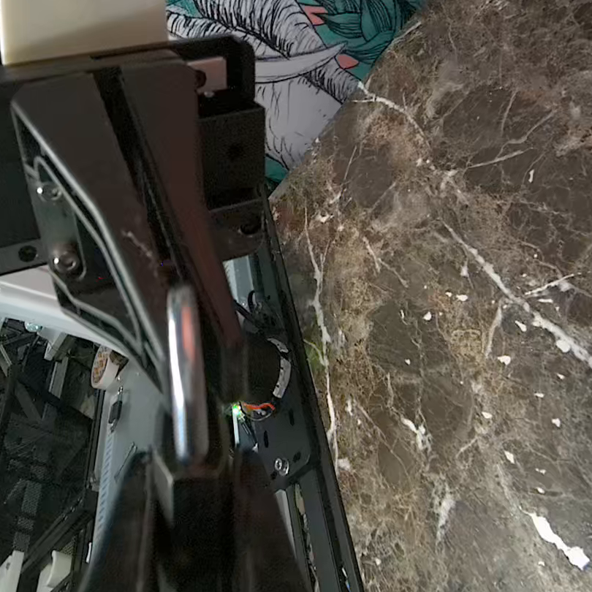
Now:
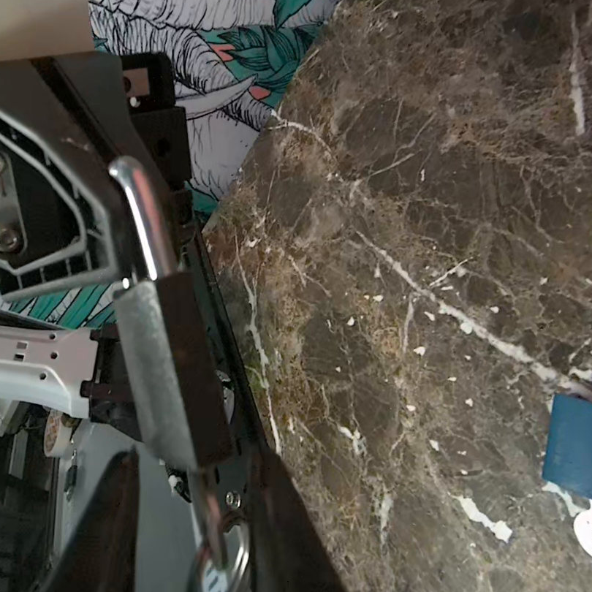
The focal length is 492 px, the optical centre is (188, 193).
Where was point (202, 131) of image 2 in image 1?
[281, 95]
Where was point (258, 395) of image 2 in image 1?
[316, 370]
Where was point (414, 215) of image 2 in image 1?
[516, 218]
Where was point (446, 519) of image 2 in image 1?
[513, 532]
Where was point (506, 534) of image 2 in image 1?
[582, 561]
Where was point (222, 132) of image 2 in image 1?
[301, 99]
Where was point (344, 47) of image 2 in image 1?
[452, 23]
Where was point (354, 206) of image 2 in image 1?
[445, 197]
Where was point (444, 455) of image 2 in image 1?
[520, 469]
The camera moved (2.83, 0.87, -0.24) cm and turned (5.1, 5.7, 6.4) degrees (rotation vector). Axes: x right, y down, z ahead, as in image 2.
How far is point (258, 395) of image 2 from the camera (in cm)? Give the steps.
Match in image 1: (316, 370)
Lens distortion: small, but non-square pixels can throw off triangulation
Depth ≈ 47.3 cm
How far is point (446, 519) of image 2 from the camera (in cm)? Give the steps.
Match in image 1: (513, 532)
Lens distortion: small, but non-square pixels can throw off triangulation
Depth ≈ 28.1 cm
